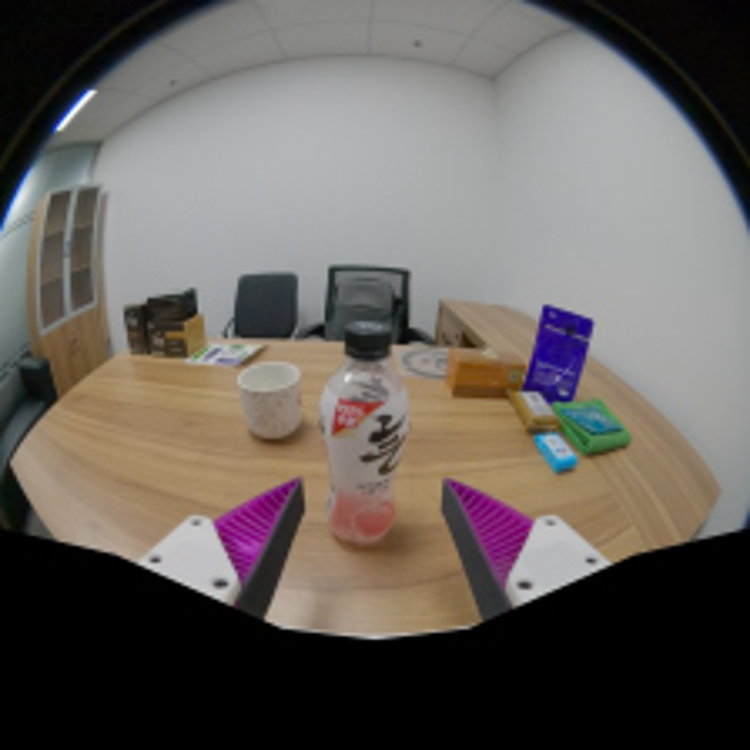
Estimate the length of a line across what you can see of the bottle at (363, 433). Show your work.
Physical size ≈ 5.8 cm
Edge pixels: (323, 433), (406, 433)
Size in the image = 406 - 323 = 83 px
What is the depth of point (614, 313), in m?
0.764
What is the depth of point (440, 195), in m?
1.555
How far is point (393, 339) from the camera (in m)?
1.350
